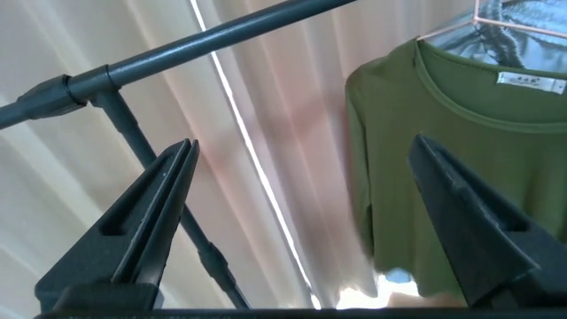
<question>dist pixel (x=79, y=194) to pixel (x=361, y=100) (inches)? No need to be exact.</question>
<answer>About 28 in, straight-line.</answer>
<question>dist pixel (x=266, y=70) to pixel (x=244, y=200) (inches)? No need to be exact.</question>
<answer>About 15 in, straight-line.</answer>
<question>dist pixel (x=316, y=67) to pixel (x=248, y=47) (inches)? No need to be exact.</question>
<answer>About 6 in, straight-line.</answer>
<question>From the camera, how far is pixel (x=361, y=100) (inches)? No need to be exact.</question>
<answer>Depth: 22 in.</answer>
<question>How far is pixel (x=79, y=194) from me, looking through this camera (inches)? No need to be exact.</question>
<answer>About 28 in.</answer>
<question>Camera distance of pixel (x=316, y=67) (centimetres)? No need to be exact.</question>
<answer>Depth: 67 cm.</answer>
